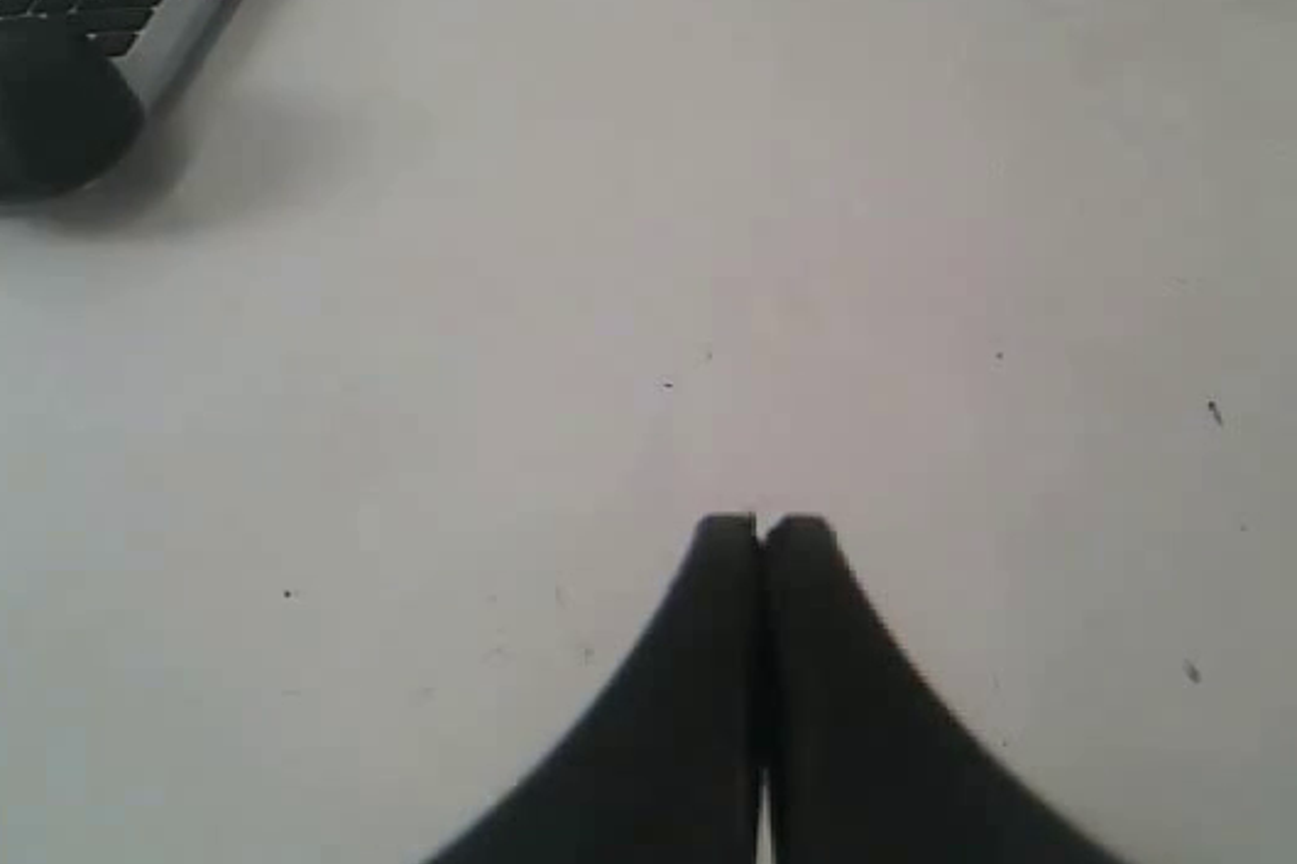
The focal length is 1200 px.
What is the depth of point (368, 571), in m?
0.289
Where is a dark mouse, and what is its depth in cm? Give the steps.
Pixel: (42, 128)
Endpoints: (56, 23), (56, 194)
Span in the image = 194 - 23 = 171 px
True span ~ 5.6 cm
Depth = focal length * true span / span in the image = 1200 * 5.6 / 171 = 39.3 cm
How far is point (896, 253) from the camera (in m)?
0.363
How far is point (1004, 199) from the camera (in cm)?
37.8
